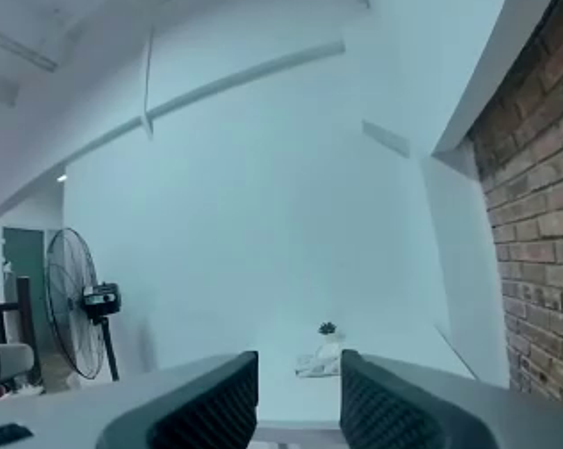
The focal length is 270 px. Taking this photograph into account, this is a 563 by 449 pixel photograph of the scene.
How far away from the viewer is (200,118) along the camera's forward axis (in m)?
1.44

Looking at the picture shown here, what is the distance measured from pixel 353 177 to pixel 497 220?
1.944 ft

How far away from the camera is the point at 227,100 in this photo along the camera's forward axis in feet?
4.57

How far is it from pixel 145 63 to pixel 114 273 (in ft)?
4.57

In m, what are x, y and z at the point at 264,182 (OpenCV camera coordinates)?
(-0.081, -0.196, 1.256)

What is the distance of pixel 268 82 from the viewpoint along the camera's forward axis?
132.3 centimetres

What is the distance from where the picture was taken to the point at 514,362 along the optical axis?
2.091 feet

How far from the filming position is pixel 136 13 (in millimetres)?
1707

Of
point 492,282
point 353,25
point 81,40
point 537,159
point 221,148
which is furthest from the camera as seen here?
point 81,40

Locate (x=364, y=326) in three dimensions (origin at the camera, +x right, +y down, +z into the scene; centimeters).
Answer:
(33.5, 42.2, 103.4)

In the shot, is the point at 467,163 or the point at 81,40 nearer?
the point at 467,163

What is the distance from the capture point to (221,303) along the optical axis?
1257 millimetres

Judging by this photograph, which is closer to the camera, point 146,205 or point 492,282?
point 492,282

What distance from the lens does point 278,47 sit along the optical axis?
1.26 meters

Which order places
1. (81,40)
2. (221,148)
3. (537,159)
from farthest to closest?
1. (81,40)
2. (221,148)
3. (537,159)

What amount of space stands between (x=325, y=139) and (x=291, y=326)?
851 mm

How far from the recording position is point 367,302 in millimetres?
1043

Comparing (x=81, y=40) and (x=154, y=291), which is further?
(x=81, y=40)

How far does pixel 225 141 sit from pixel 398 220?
0.93 metres

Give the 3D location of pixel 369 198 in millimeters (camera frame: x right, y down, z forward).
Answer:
(369, -108, 1089)

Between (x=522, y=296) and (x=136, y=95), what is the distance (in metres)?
2.19

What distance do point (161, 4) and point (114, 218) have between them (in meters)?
1.64

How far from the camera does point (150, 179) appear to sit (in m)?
1.50
